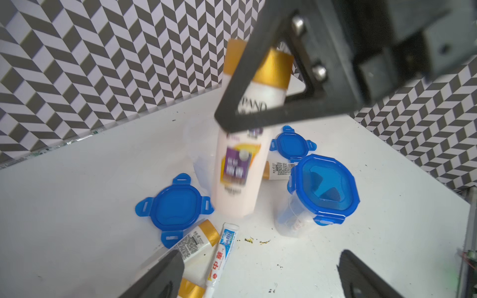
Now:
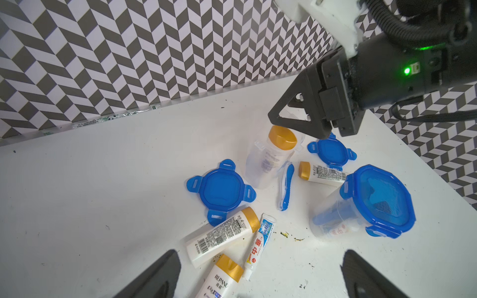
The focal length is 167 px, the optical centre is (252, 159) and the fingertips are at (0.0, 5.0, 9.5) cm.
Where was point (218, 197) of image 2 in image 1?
[173, 215]
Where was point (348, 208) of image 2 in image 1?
[296, 202]
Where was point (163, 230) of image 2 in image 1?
[111, 265]
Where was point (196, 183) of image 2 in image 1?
[146, 205]
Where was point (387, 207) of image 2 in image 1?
[336, 193]
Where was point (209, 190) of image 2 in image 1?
[162, 211]
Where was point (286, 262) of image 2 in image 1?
[252, 269]
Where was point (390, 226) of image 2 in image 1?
[333, 213]
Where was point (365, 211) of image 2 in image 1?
[308, 202]
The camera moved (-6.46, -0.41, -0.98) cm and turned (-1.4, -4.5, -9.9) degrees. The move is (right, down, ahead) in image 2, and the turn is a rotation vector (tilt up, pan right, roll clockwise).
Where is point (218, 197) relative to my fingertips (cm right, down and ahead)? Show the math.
In image 1: (173, 215)
Lens distortion: small
With the camera's turn undone = (173, 215) rotated by (1.4, 4.5, 9.9) degrees = (181, 196)
Disparity in x = 181 - 218 = -37 px
Pixels from centre = 181 - 252 = -71 px
Depth = (focal length * move right - pixels from centre * move ahead) / disparity = (167 * (-6.46) - (-71) * (-0.98)) / (-37) = (-1078.82 - 69.58) / (-37) = -1148.4 / (-37) = 31.0 cm
Right of the camera ≈ -6.4 cm
Down from the camera ≈ 6.6 cm
Offset = (right, down, depth) - fingertips = (-6.4, 6.6, 31.0) - (0.0, 5.0, 9.5) = (-6.4, 1.6, 21.5) cm
Would the fingertips close on that exact spot? no
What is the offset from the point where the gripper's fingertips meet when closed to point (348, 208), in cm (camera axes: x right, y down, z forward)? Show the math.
In image 1: (296, 202)
Lens distortion: small
With the camera's turn undone = (296, 202) rotated by (1.4, 4.5, 9.9) degrees = (302, 207)
Disparity in x = 302 - 348 = -46 px
Pixels from centre = 302 - 252 = 50 px
Depth = (focal length * move right - pixels from centre * move ahead) / disparity = (167 * (-6.46) - 50 * (-0.98)) / (-46) = (-1078.82 - (-49)) / (-46) = -1029.82 / (-46) = 22.4 cm
Right of the camera ≈ 12.6 cm
Down from the camera ≈ 6.1 cm
Offset = (right, down, depth) - fingertips = (12.6, 6.1, 22.4) - (0.0, 5.0, 9.5) = (12.6, 1.1, 12.9) cm
Would the fingertips close on that exact spot? no
